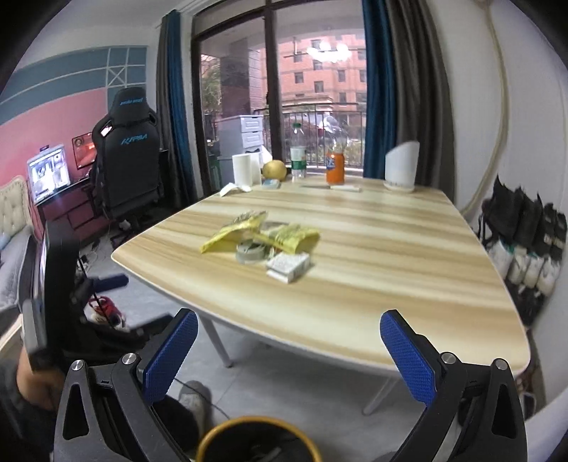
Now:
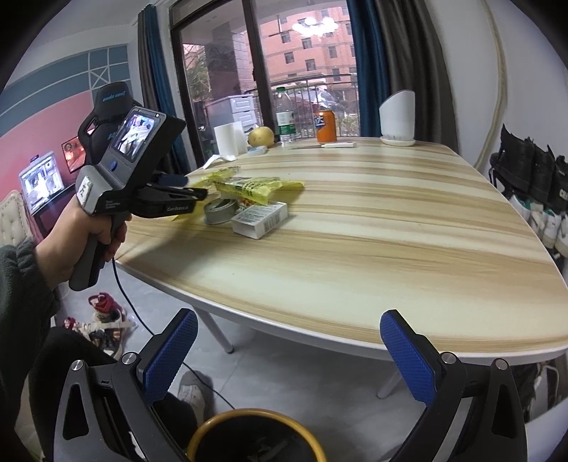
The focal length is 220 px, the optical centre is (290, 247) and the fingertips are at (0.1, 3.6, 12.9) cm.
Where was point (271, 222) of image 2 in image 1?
[298, 271]
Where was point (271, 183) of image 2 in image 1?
[297, 234]
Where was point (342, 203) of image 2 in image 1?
[352, 255]
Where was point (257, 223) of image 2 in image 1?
[288, 271]
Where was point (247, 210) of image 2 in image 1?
[278, 257]
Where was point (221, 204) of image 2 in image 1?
[252, 246]
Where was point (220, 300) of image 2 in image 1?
[255, 326]
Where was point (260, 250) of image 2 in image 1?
[291, 293]
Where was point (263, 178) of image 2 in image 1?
[288, 227]
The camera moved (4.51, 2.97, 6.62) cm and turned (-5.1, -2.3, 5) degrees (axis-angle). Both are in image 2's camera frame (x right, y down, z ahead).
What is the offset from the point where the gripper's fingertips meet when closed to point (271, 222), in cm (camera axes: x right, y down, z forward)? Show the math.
Match in image 1: (298, 271)
Lens distortion: small
Corrected for the turn = (298, 271) rotated by (5.1, 2.3, -5) degrees = (308, 250)
Disparity in x = 308 - 271 = 37 px
Pixels from centre = 308 - 290 = 18 px
Depth = (focal length · move right - pixels from centre · move ahead) / disparity = (220 · 4.51 - 18 · 6.62) / 37 = (992.2 - 119.16) / 37 = 873.04 / 37 = 23.6 cm
Right of the camera = (x - centre x) · depth / focal length = (271 - 290) · 23.6 / 220 = -2.0 cm
Down from the camera = (y - centre y) · depth / focal length = (222 - 247) · 23.6 / 220 = -2.7 cm
Offset = (right, down, depth) - fingertips = (-2.0, -2.7, 23.6) - (0.1, 3.6, 12.9) = (-2.1, -6.3, 10.7) cm
Between the fingers? no
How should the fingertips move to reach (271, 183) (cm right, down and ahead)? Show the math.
Match in image 1: (297, 234)
Lens distortion: small
Corrected for the turn = (297, 234) rotated by (5.1, 2.3, -5) degrees = (304, 213)
Disparity in x = 304 - 271 = 33 px
Pixels from centre = 304 - 290 = 14 px
Depth = (focal length · move right - pixels from centre · move ahead) / disparity = (220 · 4.51 - 14 · 6.62) / 33 = (992.2 - 92.68) / 33 = 899.52 / 33 = 27.3 cm
Right of the camera ≈ -2.4 cm
Down from the camera ≈ -8.2 cm
Offset = (right, down, depth) - fingertips = (-2.4, -8.2, 27.3) - (0.1, 3.6, 12.9) = (-2.5, -11.8, 14.4) cm
Between the fingers? no
